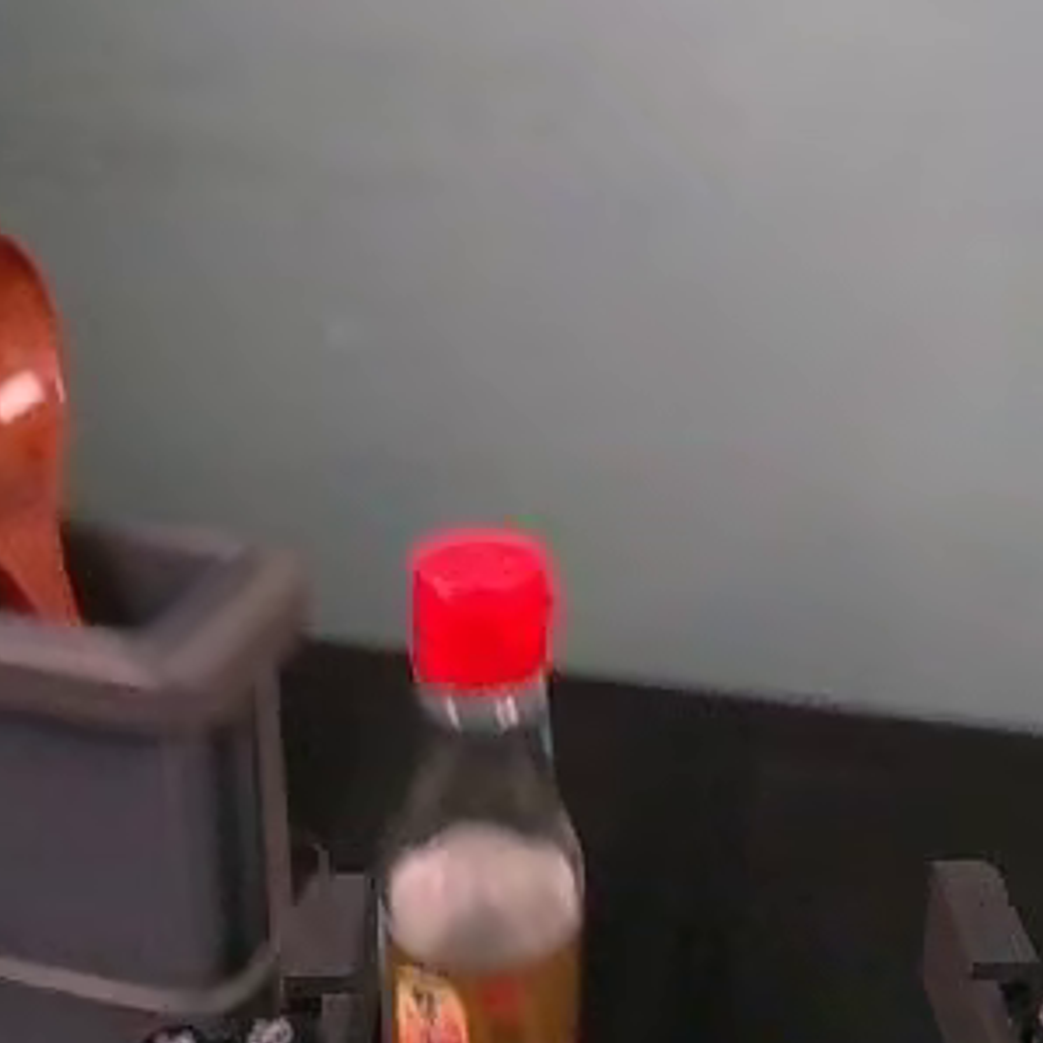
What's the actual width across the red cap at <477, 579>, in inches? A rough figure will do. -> 1 inch
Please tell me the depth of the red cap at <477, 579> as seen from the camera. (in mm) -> 285 millimeters
